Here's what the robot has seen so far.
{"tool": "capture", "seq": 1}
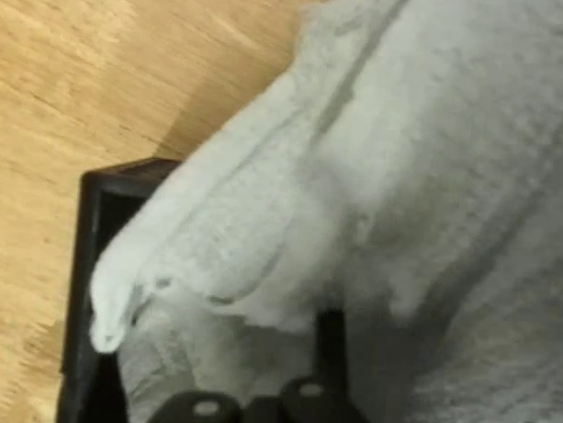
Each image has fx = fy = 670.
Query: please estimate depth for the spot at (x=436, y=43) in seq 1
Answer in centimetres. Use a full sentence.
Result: Relative to the camera, the spot at (x=436, y=43) in seq 1 sits at a depth of 15 cm.
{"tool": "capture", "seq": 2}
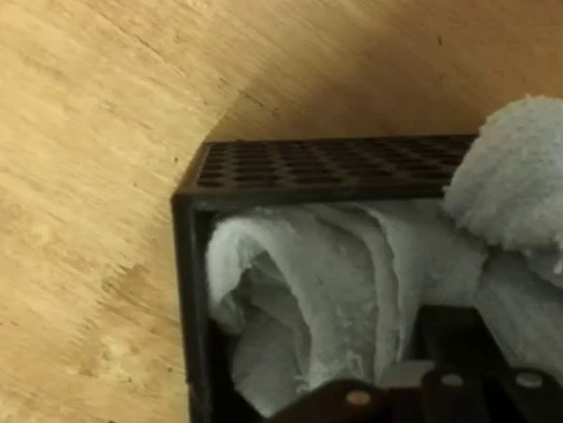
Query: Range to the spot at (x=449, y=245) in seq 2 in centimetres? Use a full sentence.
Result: The spot at (x=449, y=245) in seq 2 lies at roughly 16 cm from the camera.
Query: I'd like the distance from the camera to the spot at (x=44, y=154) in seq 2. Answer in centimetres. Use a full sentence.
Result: The spot at (x=44, y=154) in seq 2 has a depth from the camera of 29 cm.
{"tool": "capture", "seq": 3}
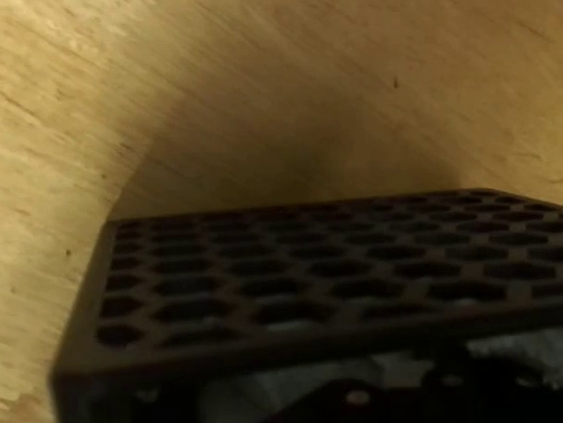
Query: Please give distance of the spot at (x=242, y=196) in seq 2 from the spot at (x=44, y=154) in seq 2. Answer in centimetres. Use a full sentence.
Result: Measured in 3D, the distance from the spot at (x=242, y=196) in seq 2 to the spot at (x=44, y=154) in seq 2 is 15 cm.
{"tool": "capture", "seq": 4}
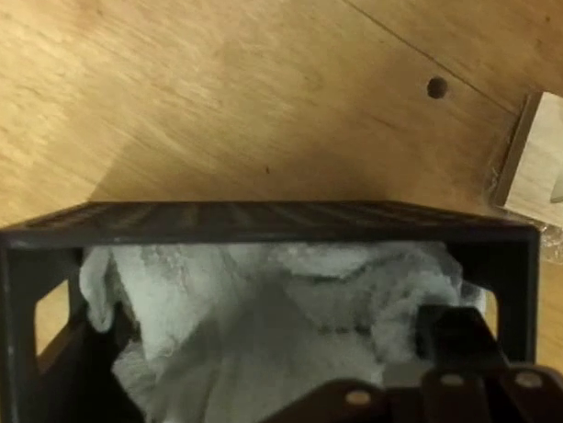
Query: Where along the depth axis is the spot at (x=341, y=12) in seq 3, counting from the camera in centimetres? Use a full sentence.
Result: The spot at (x=341, y=12) in seq 3 lies at roughly 23 cm from the camera.
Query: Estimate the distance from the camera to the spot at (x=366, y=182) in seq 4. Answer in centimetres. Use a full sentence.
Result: The range from the camera to the spot at (x=366, y=182) in seq 4 is 30 cm.
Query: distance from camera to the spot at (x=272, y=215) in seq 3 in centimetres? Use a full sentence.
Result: Looking through the camera, the spot at (x=272, y=215) in seq 3 is about 21 cm away.
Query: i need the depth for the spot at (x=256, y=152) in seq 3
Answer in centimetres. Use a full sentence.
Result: The spot at (x=256, y=152) in seq 3 lies at roughly 23 cm from the camera.
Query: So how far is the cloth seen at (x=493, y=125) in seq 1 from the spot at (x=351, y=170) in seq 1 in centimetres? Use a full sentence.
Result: The cloth seen at (x=493, y=125) in seq 1 and the spot at (x=351, y=170) in seq 1 sit about 3 cm from each other.
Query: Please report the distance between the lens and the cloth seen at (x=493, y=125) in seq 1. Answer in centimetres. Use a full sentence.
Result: Looking through the camera, the cloth seen at (x=493, y=125) in seq 1 is about 14 cm away.
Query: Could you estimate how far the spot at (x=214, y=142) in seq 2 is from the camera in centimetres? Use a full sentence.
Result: Seen from the camera, the spot at (x=214, y=142) in seq 2 lies at a depth of 28 cm.
